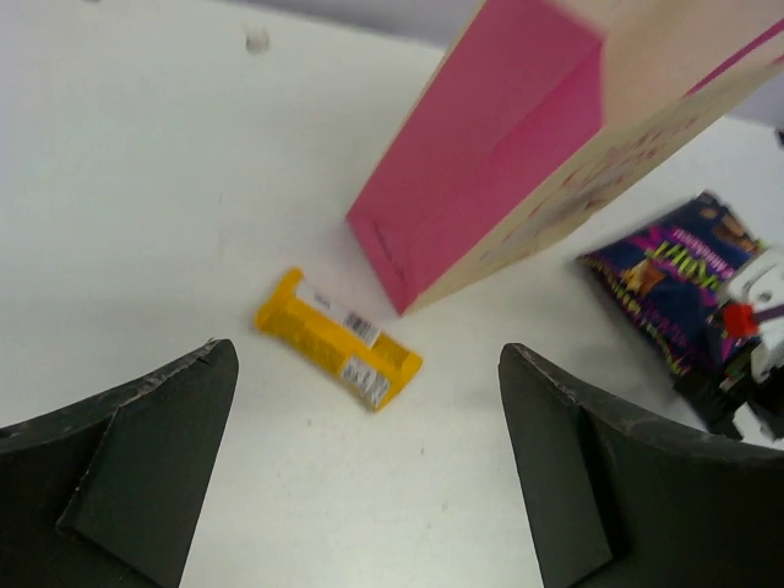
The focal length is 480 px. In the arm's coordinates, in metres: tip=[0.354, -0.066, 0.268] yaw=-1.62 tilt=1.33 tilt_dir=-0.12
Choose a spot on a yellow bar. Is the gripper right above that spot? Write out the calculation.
Yellow bar: pixel (337, 339)
Where the gripper would land: (286, 451)
Gap right in the image ~ 0.031 m
Gap up in the image ~ 0.084 m
Image right, in the arm's axes = (cos(yaw), sin(yaw)) = (cos(-1.62), sin(-1.62)) = (-0.049, -0.999)
Image up, in the arm's axes = (-sin(yaw), cos(yaw)) = (0.999, -0.049)
Move = gap right * image right + gap up * image up = 0.031 * (-0.049, -0.999) + 0.084 * (0.999, -0.049) = (0.082, -0.035) m
New position = tip + move = (0.354, -0.066) + (0.082, -0.035) = (0.436, -0.101) m
Distance to move = sqrt(0.082**2 + (-0.035)**2) = 0.089 m
Lined up (within 0.02 m)? 0.089 >= 0.02, so no
